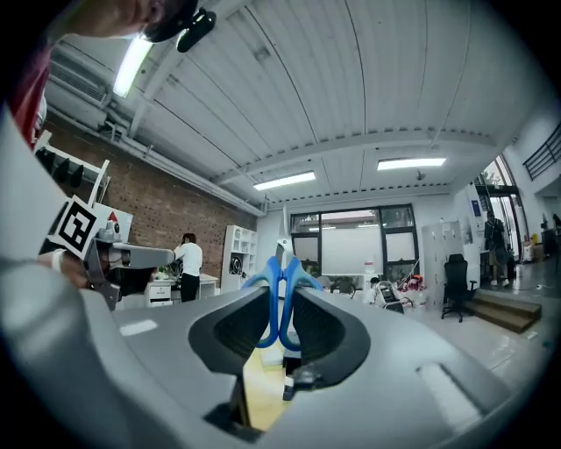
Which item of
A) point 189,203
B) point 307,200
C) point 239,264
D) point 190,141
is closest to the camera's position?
point 190,141

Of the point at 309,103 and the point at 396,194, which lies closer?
the point at 309,103

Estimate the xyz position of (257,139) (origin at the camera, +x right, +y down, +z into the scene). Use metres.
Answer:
(-0.380, -1.243, 1.788)

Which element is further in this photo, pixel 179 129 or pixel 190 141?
pixel 190 141

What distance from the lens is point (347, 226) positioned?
3362mm

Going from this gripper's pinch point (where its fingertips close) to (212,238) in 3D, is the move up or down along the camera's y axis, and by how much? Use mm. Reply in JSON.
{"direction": "down", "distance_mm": 341}

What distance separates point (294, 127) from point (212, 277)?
9.497 feet

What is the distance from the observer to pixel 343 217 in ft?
11.391

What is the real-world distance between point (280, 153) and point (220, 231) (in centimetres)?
225.1

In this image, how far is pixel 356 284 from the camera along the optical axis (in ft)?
9.503

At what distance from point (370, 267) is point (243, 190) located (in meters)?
3.617

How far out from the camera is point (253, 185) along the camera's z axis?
245.2 cm

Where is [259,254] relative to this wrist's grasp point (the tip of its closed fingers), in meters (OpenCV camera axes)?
(-0.729, 0.982, 3.934)

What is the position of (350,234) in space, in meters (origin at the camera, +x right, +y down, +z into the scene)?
(1.810, 0.339, 3.284)

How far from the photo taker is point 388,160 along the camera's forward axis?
146.2 cm

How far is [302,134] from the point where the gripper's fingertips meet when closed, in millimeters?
2053

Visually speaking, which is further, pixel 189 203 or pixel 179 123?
pixel 189 203

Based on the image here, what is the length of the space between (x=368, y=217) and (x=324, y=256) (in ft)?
5.250

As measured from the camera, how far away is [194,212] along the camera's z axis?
2462 millimetres

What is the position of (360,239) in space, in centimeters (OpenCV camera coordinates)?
(204.4, 46.9, 313.1)

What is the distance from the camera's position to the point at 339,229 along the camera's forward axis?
3.441 m

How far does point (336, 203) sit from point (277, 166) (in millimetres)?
2184

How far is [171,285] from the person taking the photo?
4.784 ft

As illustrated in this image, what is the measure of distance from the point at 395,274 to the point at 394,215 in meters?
1.533

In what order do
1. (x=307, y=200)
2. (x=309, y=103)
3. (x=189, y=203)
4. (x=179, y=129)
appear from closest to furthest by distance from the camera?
1. (x=309, y=103)
2. (x=179, y=129)
3. (x=189, y=203)
4. (x=307, y=200)

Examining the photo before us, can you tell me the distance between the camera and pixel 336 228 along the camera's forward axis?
11.439 feet

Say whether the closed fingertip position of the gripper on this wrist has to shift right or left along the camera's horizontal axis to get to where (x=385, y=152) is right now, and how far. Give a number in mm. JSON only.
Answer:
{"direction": "right", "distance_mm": 1714}
